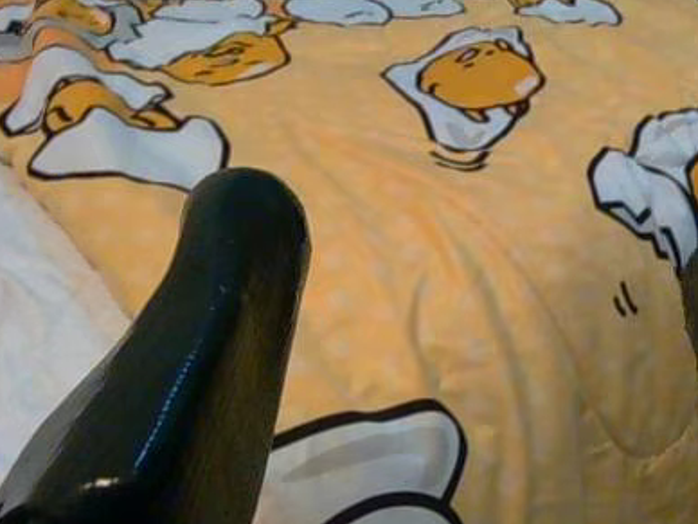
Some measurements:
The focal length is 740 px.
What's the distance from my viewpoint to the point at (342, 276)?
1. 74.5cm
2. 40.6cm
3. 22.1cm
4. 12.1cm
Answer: 2. 40.6cm
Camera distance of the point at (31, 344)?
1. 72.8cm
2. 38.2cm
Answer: 2. 38.2cm
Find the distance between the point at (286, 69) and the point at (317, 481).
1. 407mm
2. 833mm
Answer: 1. 407mm
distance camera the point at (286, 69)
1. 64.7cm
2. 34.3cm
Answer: 1. 64.7cm
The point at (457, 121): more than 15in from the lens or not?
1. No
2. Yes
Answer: 2. Yes
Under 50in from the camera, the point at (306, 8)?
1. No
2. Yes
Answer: 2. Yes
